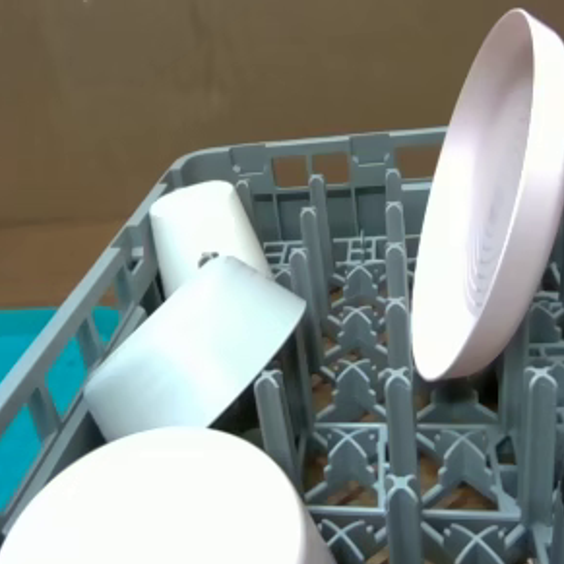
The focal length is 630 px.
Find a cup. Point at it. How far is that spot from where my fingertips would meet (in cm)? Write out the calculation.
Where the fingertips would meet: at (259, 453), depth: about 9.5 cm
Cup: at (198, 218), depth: about 38.8 cm
Forward = object depth - fingertip depth = 38.8 - 9.5 = 29.3 cm
Right of the fingertips: about -3.8 cm
Down from the fingertips: about -3.7 cm
Straight-line distance = sqrt(forward^2 + right^2 + down^2) = sqrt(29.3^2 + (-3.8)^2 + (-3.7)^2) = 29.8 cm
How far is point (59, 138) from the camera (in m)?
0.66
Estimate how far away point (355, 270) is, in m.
0.43
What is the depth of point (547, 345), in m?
0.36
